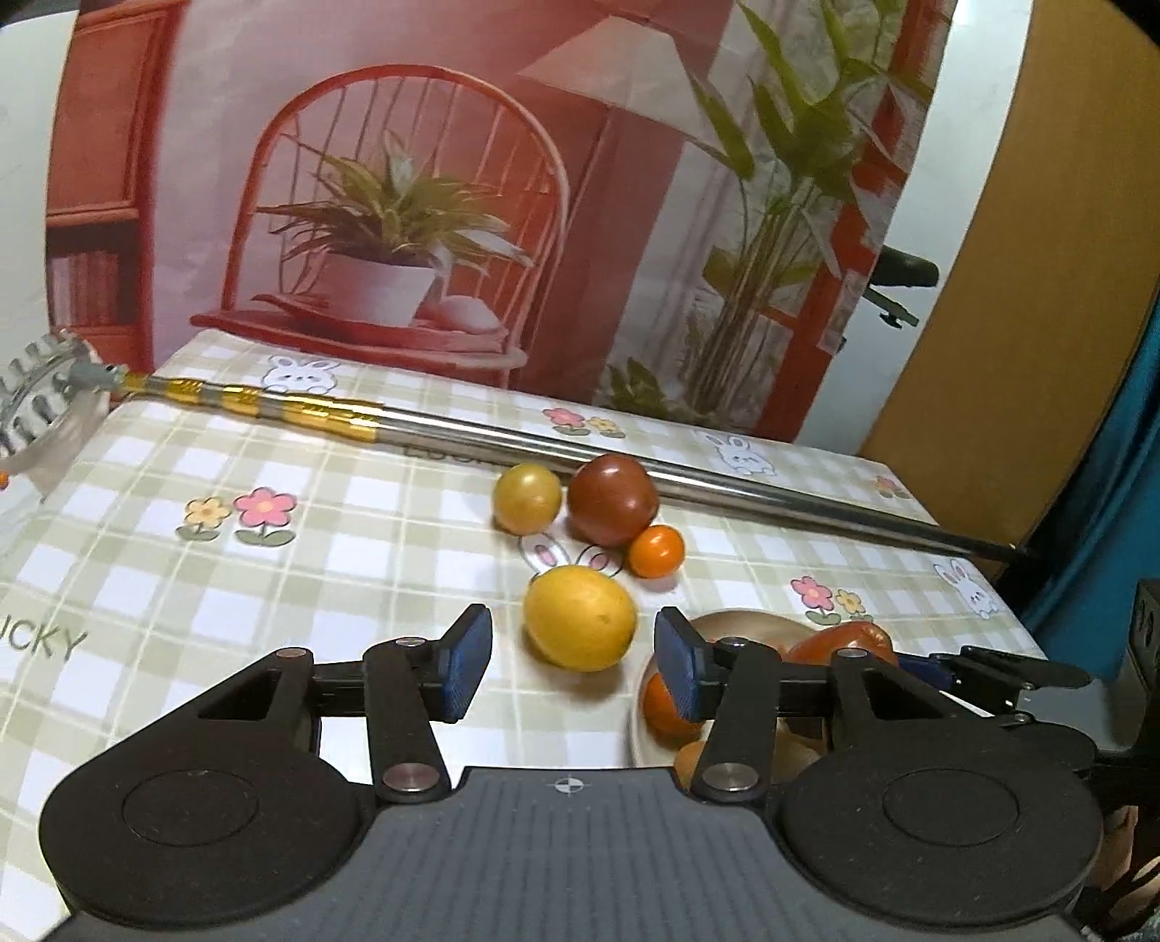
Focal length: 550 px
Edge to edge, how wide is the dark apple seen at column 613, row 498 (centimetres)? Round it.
6 centimetres
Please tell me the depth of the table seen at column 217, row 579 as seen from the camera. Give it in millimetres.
239 millimetres
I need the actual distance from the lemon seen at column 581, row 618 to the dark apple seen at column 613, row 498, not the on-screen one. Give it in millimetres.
106 millimetres
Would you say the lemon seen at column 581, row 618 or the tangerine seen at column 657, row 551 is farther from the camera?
The tangerine
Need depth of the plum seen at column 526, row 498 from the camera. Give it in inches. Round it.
13 inches
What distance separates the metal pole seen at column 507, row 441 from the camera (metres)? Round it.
0.39 metres
